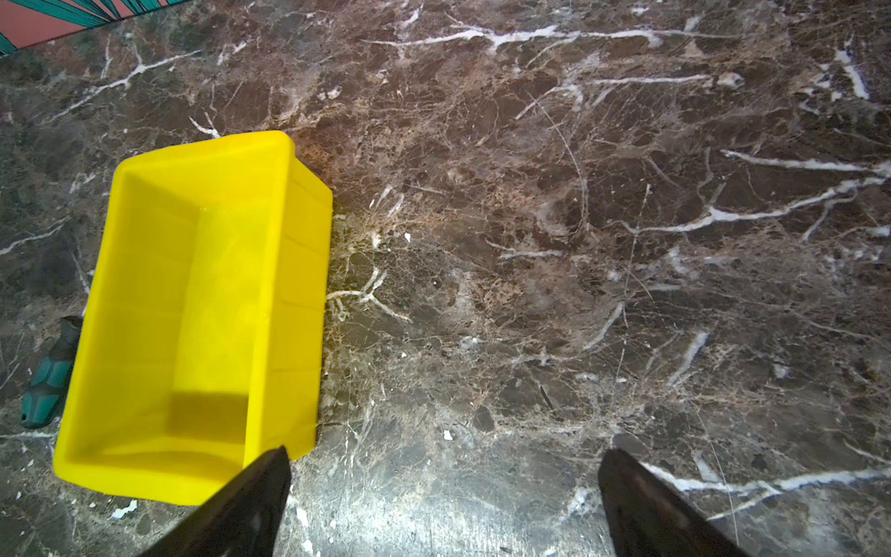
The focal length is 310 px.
Tell me the gap between the fingertips and the yellow bin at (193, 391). (in centimeters)

30

